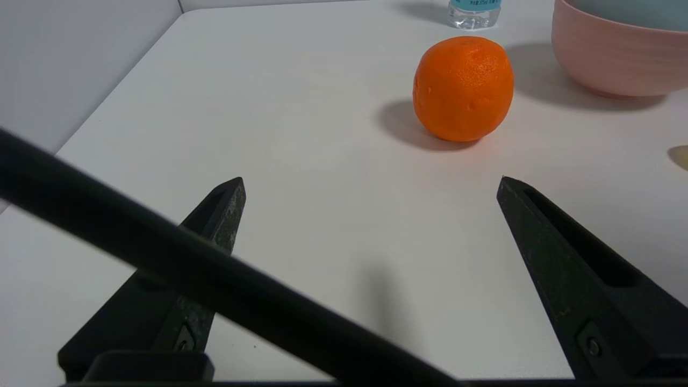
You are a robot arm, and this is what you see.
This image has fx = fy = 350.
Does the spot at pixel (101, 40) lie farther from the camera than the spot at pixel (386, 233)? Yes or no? yes
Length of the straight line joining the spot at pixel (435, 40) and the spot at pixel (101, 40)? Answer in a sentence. Measured point to point, the spot at pixel (435, 40) and the spot at pixel (101, 40) are 15.0 in apart.
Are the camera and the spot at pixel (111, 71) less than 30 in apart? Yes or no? yes
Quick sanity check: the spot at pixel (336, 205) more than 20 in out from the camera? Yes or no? no
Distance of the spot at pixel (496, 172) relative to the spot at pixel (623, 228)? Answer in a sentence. The direct distance between the spot at pixel (623, 228) and the spot at pixel (496, 172) works out to 3.2 in.
